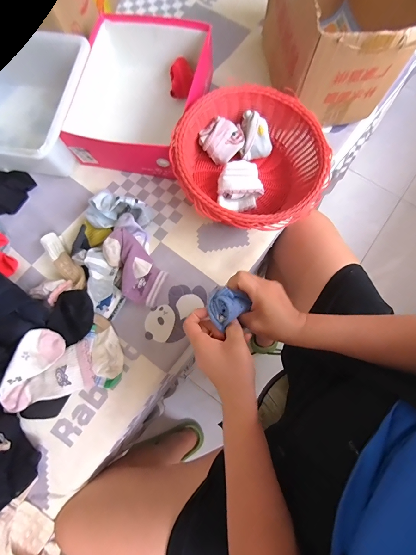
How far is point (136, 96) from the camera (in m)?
0.55
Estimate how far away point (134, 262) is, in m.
0.51
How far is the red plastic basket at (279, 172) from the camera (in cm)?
54.2
